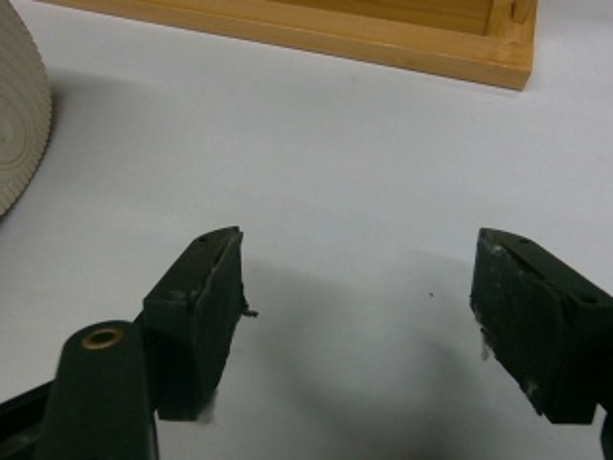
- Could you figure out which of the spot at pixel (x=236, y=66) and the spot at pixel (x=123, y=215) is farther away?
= spot at pixel (x=236, y=66)
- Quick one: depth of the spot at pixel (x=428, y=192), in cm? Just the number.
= 14.3
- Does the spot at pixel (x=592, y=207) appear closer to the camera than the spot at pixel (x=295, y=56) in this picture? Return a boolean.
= true
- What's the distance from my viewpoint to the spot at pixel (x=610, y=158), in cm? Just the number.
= 14.7
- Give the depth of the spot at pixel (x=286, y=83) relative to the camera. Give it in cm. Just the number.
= 17.9
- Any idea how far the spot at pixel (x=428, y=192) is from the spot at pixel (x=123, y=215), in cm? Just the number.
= 10.5
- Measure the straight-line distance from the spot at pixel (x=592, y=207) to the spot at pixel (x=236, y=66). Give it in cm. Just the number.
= 15.3
